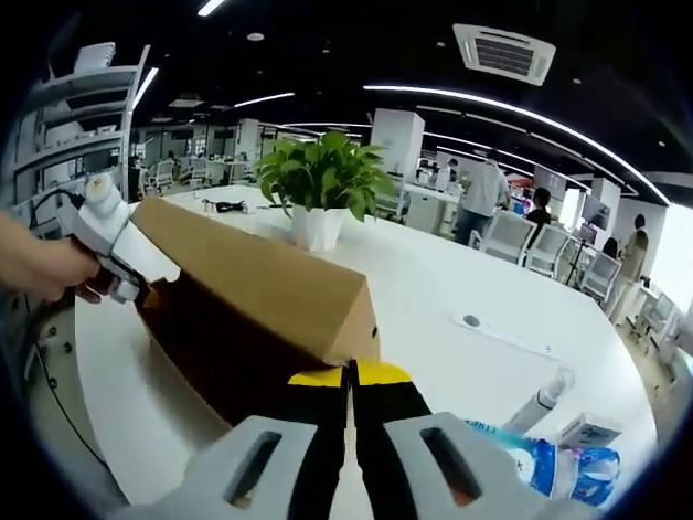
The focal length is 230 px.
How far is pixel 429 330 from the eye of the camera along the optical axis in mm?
397

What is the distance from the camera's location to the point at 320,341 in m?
0.08

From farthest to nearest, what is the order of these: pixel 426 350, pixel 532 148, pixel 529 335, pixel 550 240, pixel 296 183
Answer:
pixel 532 148 > pixel 550 240 > pixel 296 183 > pixel 529 335 > pixel 426 350

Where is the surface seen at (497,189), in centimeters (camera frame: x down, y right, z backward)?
(-78.5, 167.5, -211.2)

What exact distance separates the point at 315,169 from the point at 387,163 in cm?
535.4

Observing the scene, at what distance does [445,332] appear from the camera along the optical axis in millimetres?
391

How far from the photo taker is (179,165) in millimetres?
4714

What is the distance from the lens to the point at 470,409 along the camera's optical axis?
238 millimetres

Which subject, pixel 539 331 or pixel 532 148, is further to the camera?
pixel 532 148

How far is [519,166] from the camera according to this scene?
4.78m

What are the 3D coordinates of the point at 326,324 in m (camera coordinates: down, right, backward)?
(0.025, -0.008, -0.088)

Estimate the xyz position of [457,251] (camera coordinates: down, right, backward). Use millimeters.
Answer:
(-34, 433, -836)

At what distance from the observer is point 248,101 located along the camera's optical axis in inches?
177.53

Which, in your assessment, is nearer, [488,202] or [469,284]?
[469,284]

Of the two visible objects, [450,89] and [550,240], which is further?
[450,89]

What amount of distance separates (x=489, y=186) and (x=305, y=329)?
107.32 inches

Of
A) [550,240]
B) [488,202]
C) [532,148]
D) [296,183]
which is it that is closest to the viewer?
[296,183]

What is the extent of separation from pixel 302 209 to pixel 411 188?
9.522 ft

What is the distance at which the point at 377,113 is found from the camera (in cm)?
496.4

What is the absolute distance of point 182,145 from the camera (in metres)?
4.91

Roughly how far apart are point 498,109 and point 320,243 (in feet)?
16.44

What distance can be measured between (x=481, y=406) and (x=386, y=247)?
57.4cm

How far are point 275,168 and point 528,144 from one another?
6533 mm
